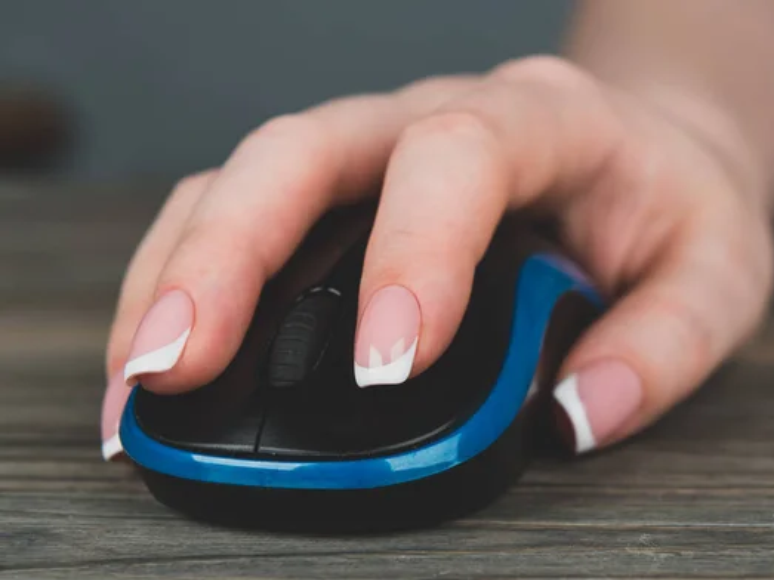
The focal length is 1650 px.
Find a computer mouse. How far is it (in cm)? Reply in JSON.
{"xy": [351, 429], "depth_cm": 23.9}
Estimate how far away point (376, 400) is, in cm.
24.3
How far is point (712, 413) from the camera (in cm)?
29.6
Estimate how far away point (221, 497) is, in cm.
23.9
